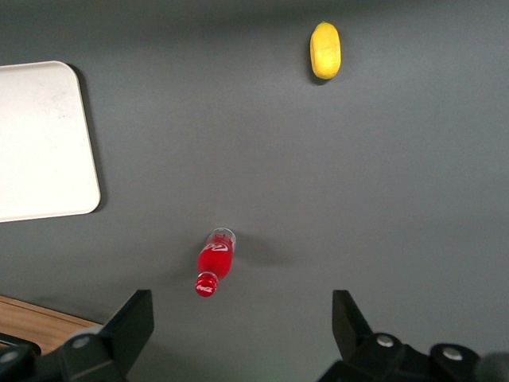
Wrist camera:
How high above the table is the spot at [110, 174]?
Roughly 0.0 cm

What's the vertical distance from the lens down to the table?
Roughly 56.5 cm

